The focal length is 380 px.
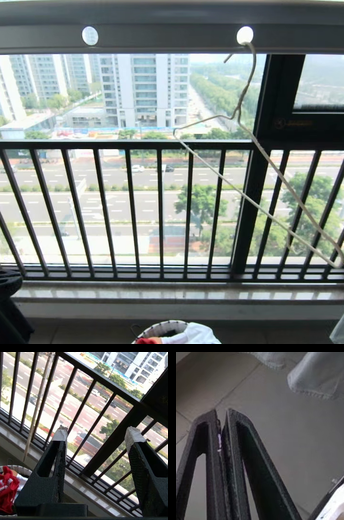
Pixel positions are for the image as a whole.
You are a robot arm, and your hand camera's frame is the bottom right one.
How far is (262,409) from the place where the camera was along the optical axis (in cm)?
172.2

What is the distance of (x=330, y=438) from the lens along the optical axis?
5.777ft

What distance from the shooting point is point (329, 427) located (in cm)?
179.2

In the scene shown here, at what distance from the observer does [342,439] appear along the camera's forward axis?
1.780m

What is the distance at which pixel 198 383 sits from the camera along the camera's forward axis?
1675mm

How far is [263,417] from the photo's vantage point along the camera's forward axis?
1705 mm

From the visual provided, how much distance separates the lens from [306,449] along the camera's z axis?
1.694m
